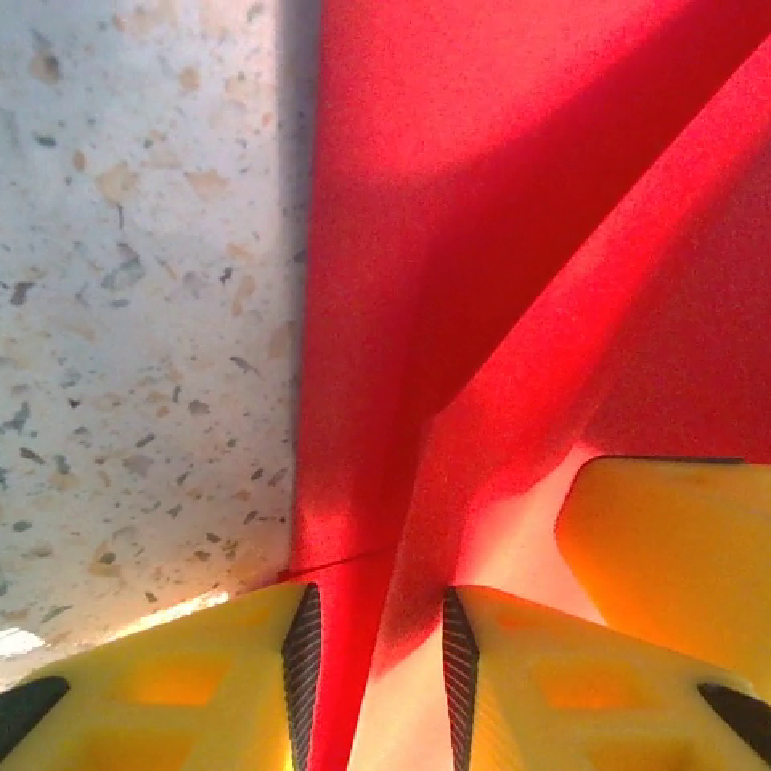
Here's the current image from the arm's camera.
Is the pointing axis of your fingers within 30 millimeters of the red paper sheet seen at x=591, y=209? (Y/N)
N
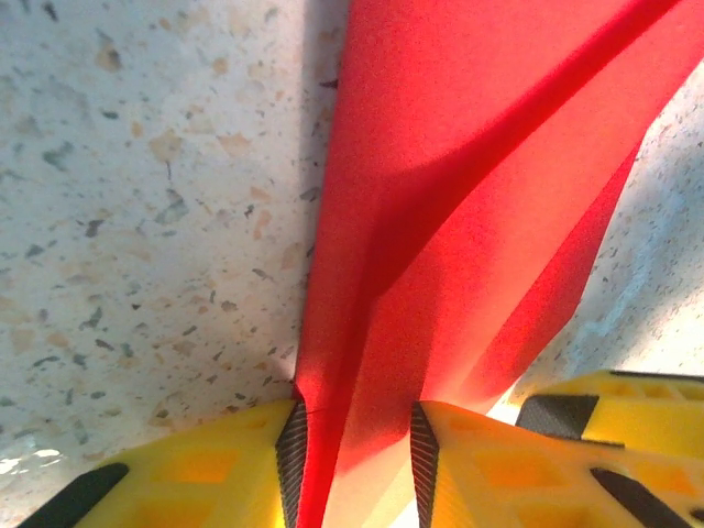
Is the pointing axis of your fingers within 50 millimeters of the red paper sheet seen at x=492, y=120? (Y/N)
N
